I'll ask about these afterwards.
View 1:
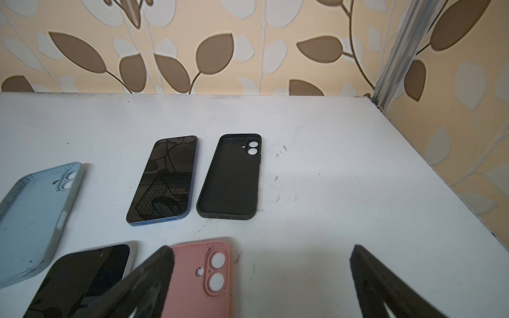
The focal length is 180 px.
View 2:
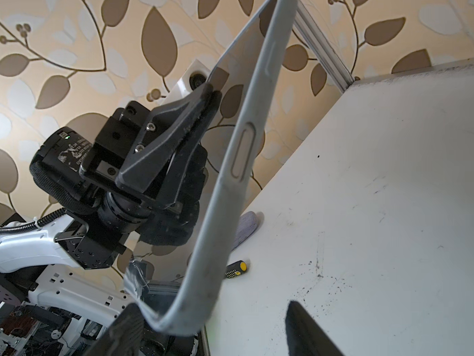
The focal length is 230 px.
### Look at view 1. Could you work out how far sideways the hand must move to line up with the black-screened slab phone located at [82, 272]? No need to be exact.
Left 0.17 metres.

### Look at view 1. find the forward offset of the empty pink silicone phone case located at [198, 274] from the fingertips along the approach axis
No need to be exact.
Approximately 0.04 metres.

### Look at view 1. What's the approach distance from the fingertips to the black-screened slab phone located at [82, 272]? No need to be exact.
Approximately 0.04 metres.

